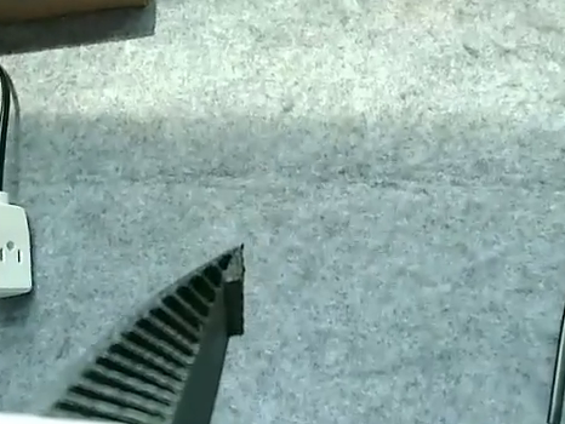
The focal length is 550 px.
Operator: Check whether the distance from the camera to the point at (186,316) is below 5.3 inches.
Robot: Yes
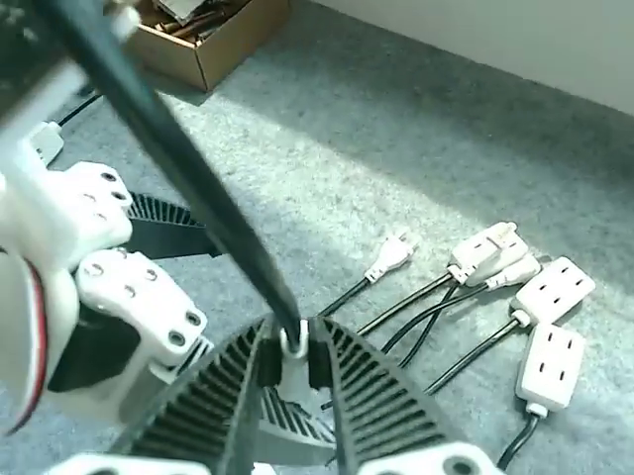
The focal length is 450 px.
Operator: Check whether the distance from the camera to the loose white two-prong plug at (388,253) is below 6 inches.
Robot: No
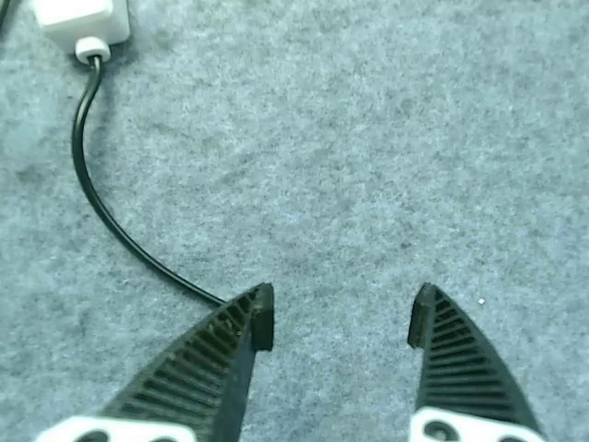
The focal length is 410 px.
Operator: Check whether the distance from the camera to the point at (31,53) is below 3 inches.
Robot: No
